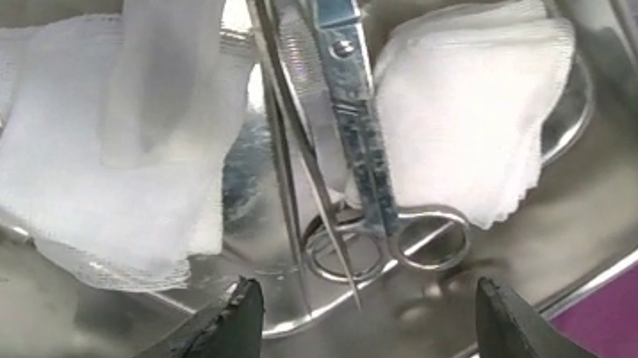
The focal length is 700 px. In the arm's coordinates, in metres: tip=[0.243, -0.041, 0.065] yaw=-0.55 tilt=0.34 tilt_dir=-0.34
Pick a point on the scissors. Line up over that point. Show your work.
Scissors: pixel (400, 230)
Going straight down, the gripper lands at: (315, 143)
Offset right in the image ≈ 0.022 m
Offset up in the image ≈ -0.038 m
Image right, in the arm's axes = (cos(yaw), sin(yaw)) = (cos(-0.55), sin(-0.55)) = (0.853, -0.523)
Image up, in the arm's axes = (-sin(yaw), cos(yaw)) = (0.523, 0.853)
Move = offset right × image right + offset up × image up = 0.022 × (0.853, -0.523) + (-0.038) × (0.523, 0.853) = (-0.001, -0.044) m
New position = tip + move = (0.243, -0.041) + (-0.001, -0.044) = (0.242, -0.085) m
Distance to move = √((-0.001)² + (-0.044)²) = 0.044 m
Lined up to begin with (within 0.02 m)? 0.044 ≥ 0.02, so no
